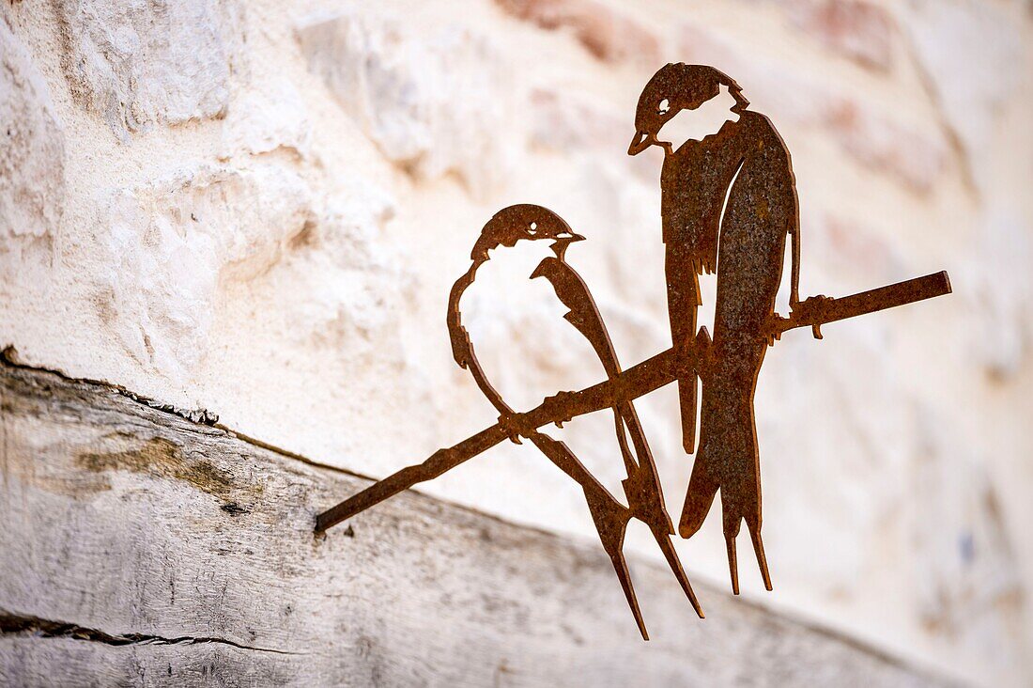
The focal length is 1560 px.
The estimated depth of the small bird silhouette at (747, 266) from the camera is 0.58 meters.
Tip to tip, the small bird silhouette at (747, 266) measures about 0.19 meters.
